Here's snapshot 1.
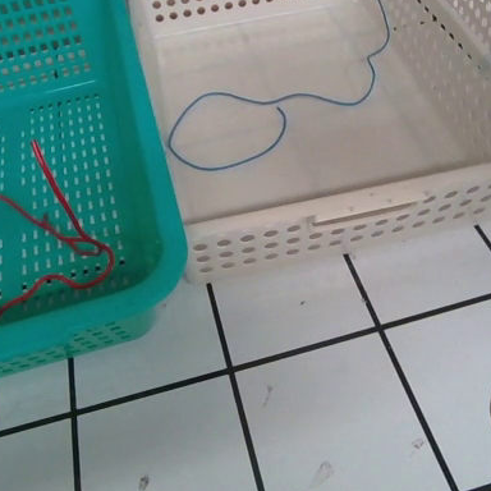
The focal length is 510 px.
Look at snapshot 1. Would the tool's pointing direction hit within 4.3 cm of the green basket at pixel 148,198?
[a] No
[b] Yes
[a]
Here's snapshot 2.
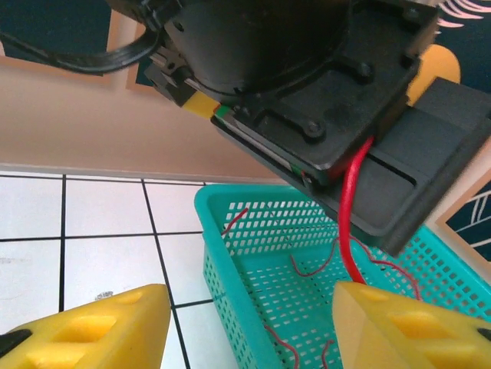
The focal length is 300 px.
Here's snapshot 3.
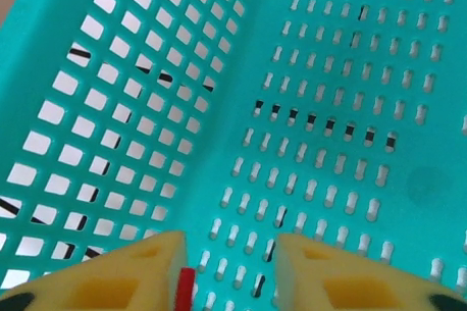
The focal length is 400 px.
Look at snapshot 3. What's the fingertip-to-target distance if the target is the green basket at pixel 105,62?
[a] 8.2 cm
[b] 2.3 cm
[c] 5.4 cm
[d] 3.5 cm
[a]
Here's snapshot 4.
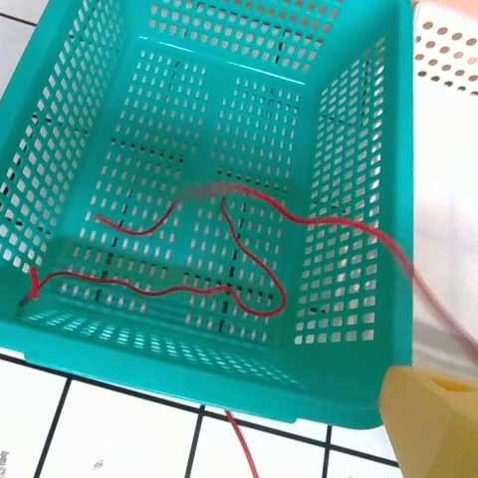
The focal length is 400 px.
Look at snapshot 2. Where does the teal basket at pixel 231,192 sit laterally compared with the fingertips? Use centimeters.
1.8 cm left
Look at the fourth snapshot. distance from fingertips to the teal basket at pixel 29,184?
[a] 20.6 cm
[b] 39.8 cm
[a]
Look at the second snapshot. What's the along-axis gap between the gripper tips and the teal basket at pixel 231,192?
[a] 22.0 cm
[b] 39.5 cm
[a]
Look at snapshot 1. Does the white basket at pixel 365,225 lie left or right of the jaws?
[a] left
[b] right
[b]
